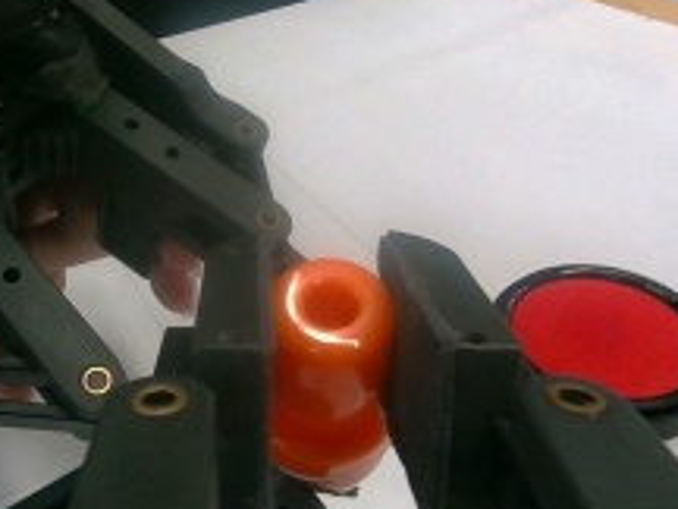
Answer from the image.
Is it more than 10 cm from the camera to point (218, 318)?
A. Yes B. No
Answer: B.
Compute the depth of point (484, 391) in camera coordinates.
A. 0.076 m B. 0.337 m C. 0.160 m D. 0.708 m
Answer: A.
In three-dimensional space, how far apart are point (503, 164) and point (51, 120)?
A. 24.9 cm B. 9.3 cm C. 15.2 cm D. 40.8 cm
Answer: A.
